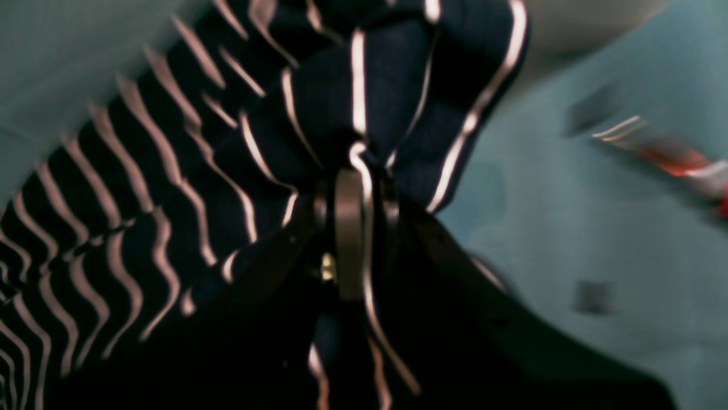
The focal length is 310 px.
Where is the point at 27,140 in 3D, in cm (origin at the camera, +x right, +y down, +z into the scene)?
(-22.5, -4.3, 20.3)

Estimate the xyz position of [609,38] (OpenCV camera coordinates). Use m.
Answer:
(0.114, -0.077, 0.143)

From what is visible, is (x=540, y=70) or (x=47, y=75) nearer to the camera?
(x=540, y=70)

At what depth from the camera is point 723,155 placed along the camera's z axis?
0.140m

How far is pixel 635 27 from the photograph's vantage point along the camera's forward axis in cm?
13.3

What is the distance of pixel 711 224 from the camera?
0.467 feet

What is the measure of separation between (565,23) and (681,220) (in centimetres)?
10.8

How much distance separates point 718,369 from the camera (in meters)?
0.142

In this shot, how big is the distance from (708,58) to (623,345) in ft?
0.459

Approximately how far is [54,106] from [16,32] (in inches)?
2.53

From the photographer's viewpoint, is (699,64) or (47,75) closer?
(699,64)

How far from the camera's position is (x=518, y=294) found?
0.157 meters

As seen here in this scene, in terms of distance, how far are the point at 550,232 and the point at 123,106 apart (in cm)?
24.0

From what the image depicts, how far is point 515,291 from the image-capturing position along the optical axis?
6.19 inches

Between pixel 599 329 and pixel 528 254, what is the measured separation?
49mm

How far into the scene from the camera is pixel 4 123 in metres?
0.208

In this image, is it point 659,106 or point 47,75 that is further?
point 47,75

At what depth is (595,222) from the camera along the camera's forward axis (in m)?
0.151

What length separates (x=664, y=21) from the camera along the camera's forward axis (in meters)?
0.142

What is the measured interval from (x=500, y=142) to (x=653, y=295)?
0.103 metres

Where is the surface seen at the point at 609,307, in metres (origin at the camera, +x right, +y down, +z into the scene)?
(0.119, 0.050, 0.150)
